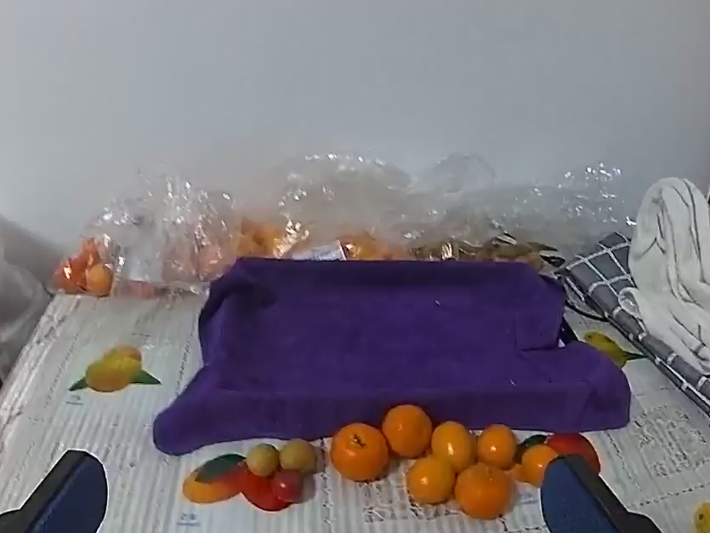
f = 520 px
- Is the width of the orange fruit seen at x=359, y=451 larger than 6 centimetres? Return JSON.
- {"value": false}
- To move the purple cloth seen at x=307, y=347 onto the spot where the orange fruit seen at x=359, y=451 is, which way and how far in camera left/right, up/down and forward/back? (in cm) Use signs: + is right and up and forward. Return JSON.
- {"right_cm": 4.1, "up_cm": -6.2, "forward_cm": -13.8}
